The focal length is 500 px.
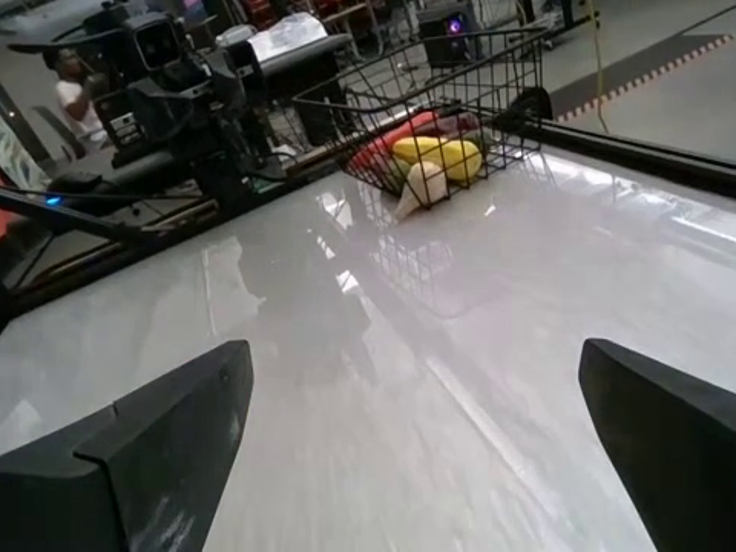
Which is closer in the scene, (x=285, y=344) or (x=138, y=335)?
(x=285, y=344)

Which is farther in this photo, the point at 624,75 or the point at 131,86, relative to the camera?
the point at 624,75

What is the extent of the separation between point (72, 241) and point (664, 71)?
135.28 inches

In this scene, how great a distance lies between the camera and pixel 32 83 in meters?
4.721

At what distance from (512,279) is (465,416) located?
13.5 cm

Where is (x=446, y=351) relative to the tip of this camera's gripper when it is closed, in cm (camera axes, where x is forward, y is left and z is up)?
(23.1, -4.3, -3.3)

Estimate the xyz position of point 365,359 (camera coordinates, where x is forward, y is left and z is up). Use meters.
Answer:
(0.364, 0.002, -0.061)

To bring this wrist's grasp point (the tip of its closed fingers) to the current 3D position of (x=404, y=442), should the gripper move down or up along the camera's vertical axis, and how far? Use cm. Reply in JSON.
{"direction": "down", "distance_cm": 7.8}

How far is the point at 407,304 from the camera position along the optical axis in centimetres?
40.5

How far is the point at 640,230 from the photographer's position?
1.239 ft

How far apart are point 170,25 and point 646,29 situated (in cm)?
449.6

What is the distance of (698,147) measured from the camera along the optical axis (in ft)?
7.050

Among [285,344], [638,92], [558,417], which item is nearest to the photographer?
[558,417]

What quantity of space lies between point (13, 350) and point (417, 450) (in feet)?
1.867

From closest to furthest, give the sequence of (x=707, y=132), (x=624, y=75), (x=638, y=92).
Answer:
(x=707, y=132)
(x=638, y=92)
(x=624, y=75)

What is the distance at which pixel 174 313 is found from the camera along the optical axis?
0.537 meters

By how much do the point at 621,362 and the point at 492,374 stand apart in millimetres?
225

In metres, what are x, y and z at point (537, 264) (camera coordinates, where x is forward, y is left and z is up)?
(0.388, -0.133, 0.009)

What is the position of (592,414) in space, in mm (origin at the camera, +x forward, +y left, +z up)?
(101, -46, -28)

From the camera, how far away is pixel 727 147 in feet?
6.774

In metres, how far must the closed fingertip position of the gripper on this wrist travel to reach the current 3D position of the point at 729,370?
0.230

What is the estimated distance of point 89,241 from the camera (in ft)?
2.771

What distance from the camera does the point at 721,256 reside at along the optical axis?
32.5 centimetres

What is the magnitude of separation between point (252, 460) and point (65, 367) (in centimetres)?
32.1

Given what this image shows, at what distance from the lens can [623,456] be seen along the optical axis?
0.090 metres

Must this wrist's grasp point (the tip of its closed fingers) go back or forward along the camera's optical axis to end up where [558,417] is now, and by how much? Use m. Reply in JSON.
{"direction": "forward", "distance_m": 0.157}
